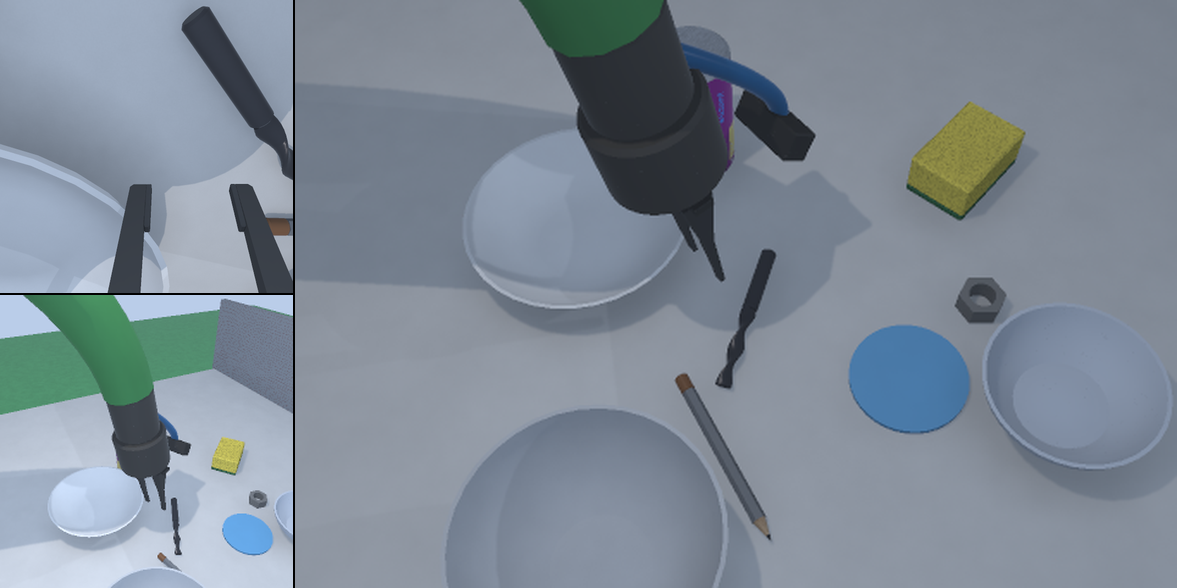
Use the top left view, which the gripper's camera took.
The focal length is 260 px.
Q: What's farther from the viewpoint: the bowl near column 44, row 227 or pixel column 55, row 67?
A) the bowl near column 44, row 227
B) pixel column 55, row 67
A: A
Q: I'd like the distance from the camera to pixel column 215, row 256.
A) 18.5 centimetres
B) 12.9 centimetres
C) 6.3 centimetres
D) 9.0 centimetres
A: A
Q: Quick one: how much further out is pixel column 213, row 215 than pixel column 70, row 144?
A) 3.0 centimetres
B) 1.7 centimetres
A: A
Q: Pixel column 155, row 0 — depth?
A) 16.8 centimetres
B) 3.6 centimetres
C) 6.0 centimetres
D) 10.0 centimetres
A: D
